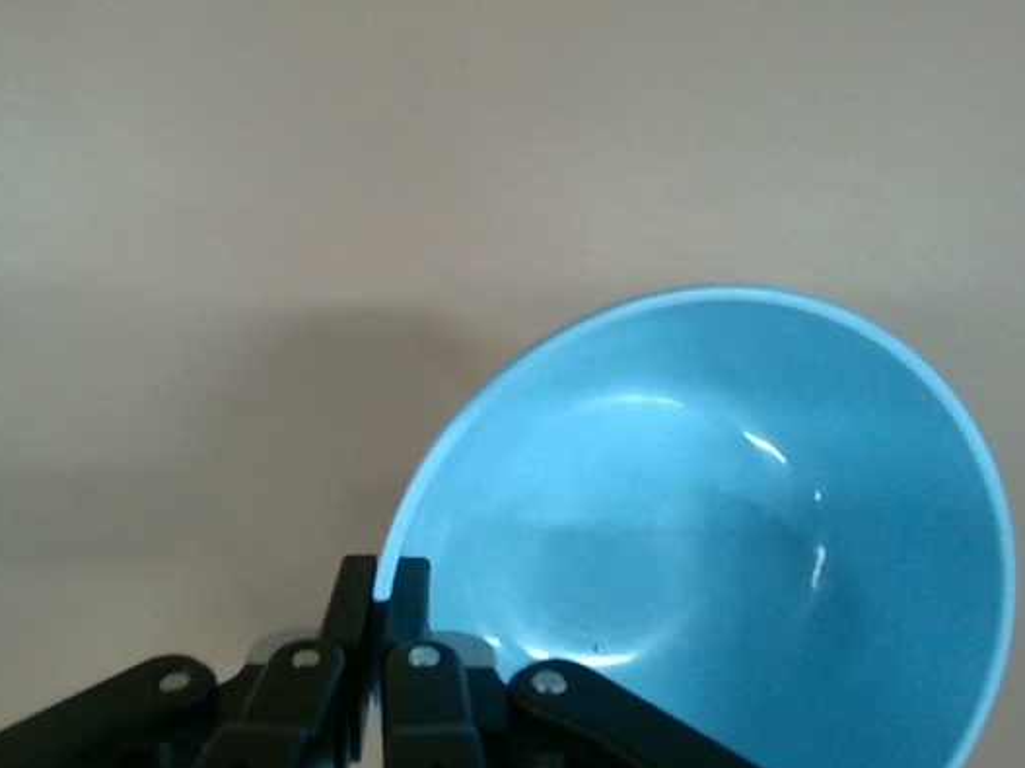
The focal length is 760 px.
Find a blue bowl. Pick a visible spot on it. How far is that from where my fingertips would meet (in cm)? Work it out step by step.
Where the fingertips would meet: pixel (382, 631), depth ~ 16.4 cm
Blue bowl: pixel (720, 498), depth ~ 18.5 cm
Forward = object depth - fingertip depth = 18.5 - 16.4 = 2.1 cm
Right of the fingertips ~ 8.2 cm
Down from the fingertips ~ -2.5 cm
Straight-line distance = sqrt(forward**2 + right**2 + down**2) = sqrt(2.1**2 + 8.2**2 + (-2.5)**2) = 8.8 cm
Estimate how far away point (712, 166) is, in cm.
28.1
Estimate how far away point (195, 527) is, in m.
0.28
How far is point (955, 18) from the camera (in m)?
0.28
